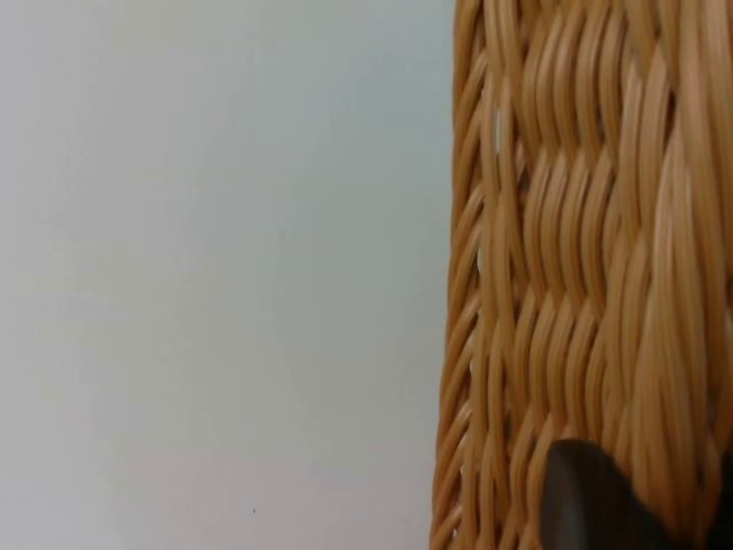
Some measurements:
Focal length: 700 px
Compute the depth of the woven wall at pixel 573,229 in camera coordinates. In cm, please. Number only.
11.4
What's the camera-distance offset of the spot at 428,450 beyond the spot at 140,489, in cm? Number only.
5.0
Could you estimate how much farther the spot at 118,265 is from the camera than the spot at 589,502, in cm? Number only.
14.9
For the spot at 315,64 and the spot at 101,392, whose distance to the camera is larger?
spot at 315,64
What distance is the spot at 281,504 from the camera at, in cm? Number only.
24.9
